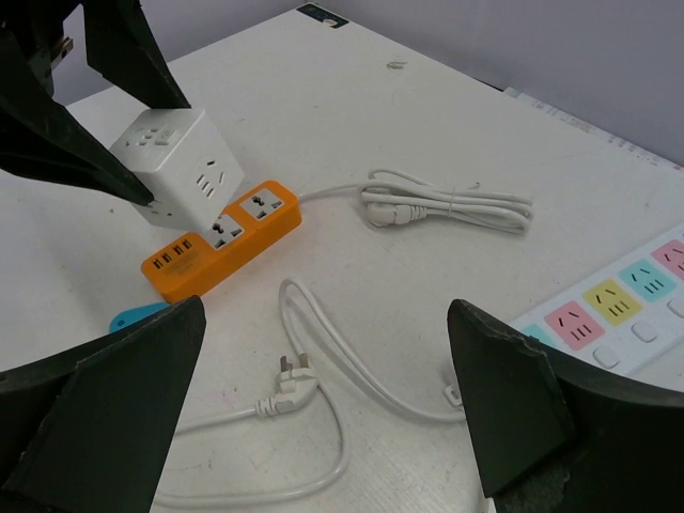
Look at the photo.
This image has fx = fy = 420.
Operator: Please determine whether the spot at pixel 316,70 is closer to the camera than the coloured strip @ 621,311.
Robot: No.
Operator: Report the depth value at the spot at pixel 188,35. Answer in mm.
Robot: I'd estimate 699 mm.
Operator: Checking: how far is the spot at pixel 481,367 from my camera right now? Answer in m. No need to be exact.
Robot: 0.12 m or so.
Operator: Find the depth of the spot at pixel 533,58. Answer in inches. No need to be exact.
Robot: 21 in or so.
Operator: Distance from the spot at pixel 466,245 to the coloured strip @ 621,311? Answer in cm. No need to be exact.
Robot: approx 14 cm
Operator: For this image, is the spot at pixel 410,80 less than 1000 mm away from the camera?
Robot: Yes.
